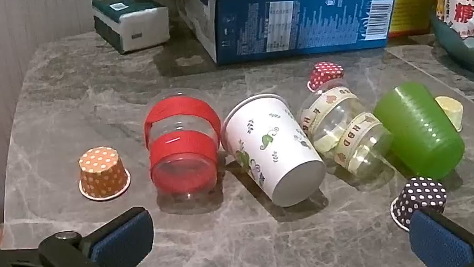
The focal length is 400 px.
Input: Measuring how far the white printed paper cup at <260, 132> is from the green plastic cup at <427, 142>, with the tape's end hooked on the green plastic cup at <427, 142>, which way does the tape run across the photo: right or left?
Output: Left
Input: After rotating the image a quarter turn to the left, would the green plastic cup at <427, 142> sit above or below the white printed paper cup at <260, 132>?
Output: Above
